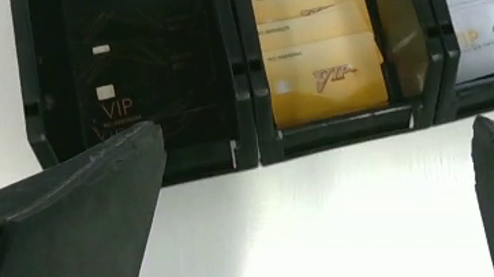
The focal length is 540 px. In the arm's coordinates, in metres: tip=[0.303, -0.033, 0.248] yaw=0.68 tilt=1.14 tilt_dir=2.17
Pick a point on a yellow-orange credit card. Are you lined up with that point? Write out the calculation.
Yellow-orange credit card: pixel (324, 78)
Where the gripper would land, going straight down: (260, 178)
Offset right in the image ≈ 0.044 m
Offset up in the image ≈ 0.071 m
Image right, in the arm's axes = (cos(yaw), sin(yaw)) = (cos(0.68), sin(0.68)) = (0.778, 0.629)
Image up, in the arm's axes = (-sin(yaw), cos(yaw)) = (-0.629, 0.778)
Move = offset right × image right + offset up × image up = 0.044 × (0.778, 0.629) + 0.071 × (-0.629, 0.778) = (-0.010, 0.083) m
New position = tip + move = (0.303, -0.033) + (-0.010, 0.083) = (0.293, 0.050) m
Length of the move = √((-0.010)² + 0.083²) = 0.084 m
Lined up (within 0.02 m)? 0.084 ≥ 0.02, so no
